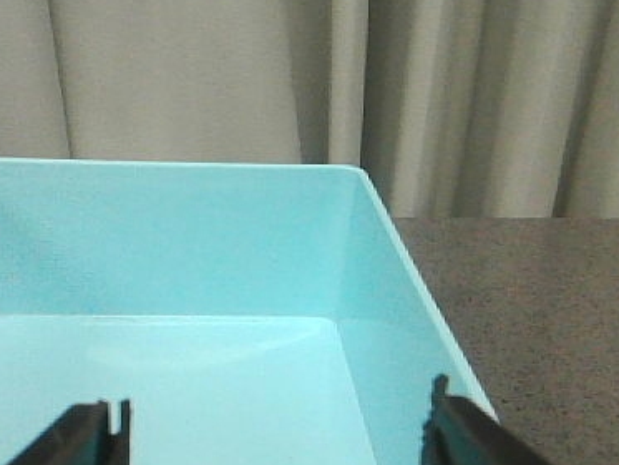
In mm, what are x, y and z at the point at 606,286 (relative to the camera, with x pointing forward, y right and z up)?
(590, 210, -39)

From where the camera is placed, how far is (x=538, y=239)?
66.0cm

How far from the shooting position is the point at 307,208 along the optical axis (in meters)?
0.483

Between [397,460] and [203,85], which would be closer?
[397,460]

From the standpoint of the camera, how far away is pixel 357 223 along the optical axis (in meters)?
0.459

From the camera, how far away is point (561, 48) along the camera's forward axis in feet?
2.161

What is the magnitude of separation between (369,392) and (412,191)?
1.055 ft

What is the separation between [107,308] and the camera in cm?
49.7

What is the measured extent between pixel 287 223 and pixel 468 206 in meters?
0.301

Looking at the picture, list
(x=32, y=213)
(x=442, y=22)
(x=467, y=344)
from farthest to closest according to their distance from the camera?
(x=442, y=22), (x=467, y=344), (x=32, y=213)

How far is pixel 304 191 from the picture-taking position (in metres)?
0.479

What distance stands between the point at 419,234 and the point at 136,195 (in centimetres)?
26.8

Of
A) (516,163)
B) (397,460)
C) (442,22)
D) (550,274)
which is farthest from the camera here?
(516,163)

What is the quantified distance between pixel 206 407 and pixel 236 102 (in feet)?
0.944

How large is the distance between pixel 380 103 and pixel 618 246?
220mm

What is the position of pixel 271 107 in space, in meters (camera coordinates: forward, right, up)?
(0.642, -0.030, 0.098)

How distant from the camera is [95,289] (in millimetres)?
491

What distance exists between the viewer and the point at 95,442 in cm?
10.1

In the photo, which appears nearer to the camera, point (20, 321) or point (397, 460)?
point (397, 460)

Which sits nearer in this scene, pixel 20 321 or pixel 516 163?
pixel 20 321

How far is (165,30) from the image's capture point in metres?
0.610

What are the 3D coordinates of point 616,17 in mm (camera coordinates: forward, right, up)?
(684, 248, 173)
